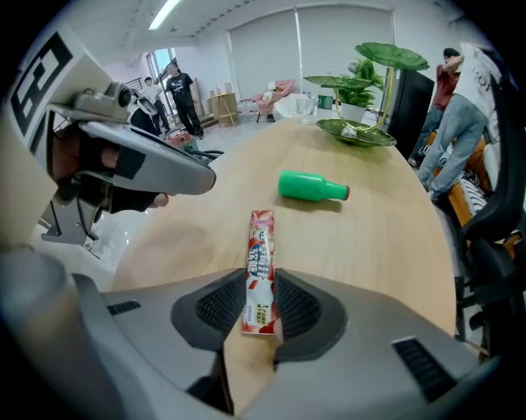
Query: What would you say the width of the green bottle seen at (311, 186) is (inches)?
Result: 1.4 inches
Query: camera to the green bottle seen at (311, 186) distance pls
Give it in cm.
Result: 14.9 centimetres
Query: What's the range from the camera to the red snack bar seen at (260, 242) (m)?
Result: 0.122 metres
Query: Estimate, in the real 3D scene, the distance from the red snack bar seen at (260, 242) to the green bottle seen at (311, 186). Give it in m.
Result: 0.092 metres
